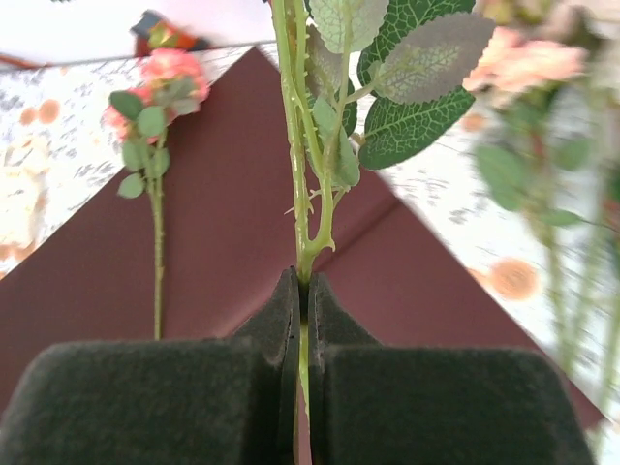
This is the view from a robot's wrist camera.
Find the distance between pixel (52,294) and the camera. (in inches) Around 19.6in.
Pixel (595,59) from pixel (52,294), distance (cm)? It's about 66.8cm.
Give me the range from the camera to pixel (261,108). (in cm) Roughly 46.0cm from the viewpoint.
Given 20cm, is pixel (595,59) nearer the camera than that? No
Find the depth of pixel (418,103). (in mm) That's 127mm.
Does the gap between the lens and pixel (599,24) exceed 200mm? Yes
